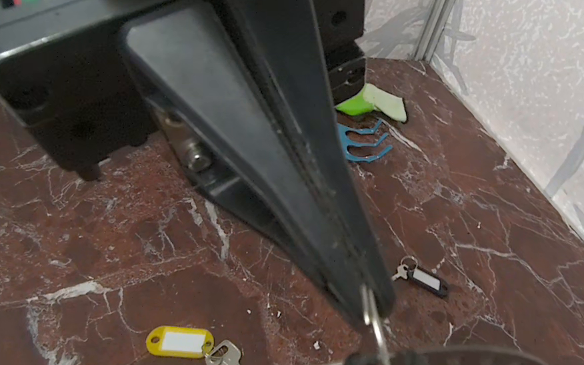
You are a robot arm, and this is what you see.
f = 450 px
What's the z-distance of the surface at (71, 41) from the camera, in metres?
0.106m

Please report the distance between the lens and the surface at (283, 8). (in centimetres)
10.9cm

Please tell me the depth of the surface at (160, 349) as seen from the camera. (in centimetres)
38.9cm

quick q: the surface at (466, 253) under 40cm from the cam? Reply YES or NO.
NO

